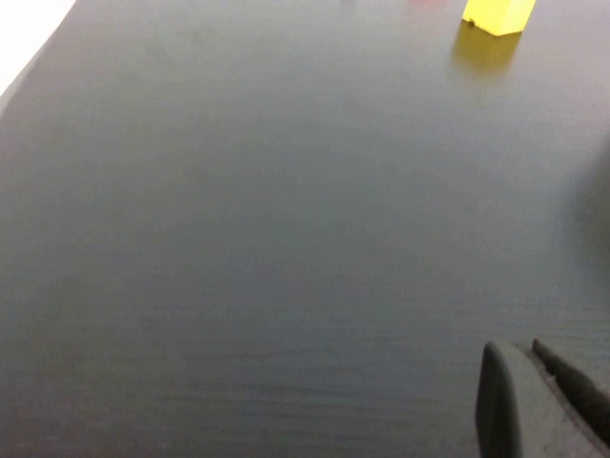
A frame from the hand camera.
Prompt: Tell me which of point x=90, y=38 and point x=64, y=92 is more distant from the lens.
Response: That would be point x=90, y=38.

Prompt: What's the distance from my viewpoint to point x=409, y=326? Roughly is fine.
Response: Its depth is about 0.19 meters.

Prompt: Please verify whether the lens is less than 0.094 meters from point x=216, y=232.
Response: No.

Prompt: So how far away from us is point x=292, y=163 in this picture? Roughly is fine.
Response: The camera is 0.25 meters from point x=292, y=163.

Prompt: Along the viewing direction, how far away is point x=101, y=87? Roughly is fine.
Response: About 0.27 meters from the camera.

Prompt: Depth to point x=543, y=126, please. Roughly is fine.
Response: The depth is 0.33 meters.

